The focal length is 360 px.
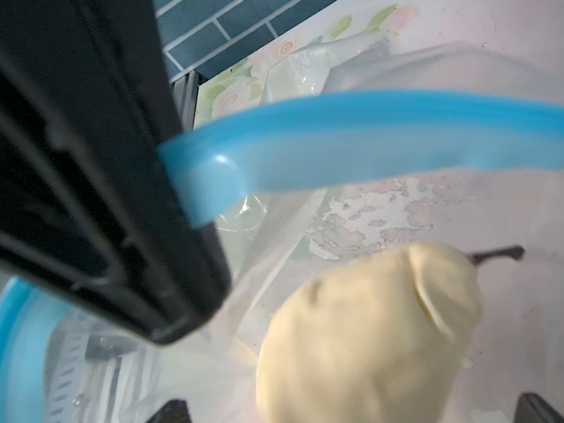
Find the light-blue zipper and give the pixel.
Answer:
(379, 143)

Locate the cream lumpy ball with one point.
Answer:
(362,361)

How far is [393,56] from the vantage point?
36.0 centimetres

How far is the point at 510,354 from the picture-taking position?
0.605ft

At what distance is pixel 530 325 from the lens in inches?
7.29

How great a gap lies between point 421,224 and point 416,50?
0.187m

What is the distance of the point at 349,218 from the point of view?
0.965 feet

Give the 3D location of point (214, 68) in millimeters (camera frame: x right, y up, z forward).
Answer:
(-99, 213, 607)

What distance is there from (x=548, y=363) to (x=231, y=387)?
0.699 ft

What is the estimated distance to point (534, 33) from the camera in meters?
0.275

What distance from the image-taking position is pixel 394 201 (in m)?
0.277

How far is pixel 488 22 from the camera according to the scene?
0.309 m

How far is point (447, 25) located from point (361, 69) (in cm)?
9.4

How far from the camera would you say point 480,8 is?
0.324m

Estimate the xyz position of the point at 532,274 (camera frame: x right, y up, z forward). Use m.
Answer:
(0.151, -0.036, 0.196)
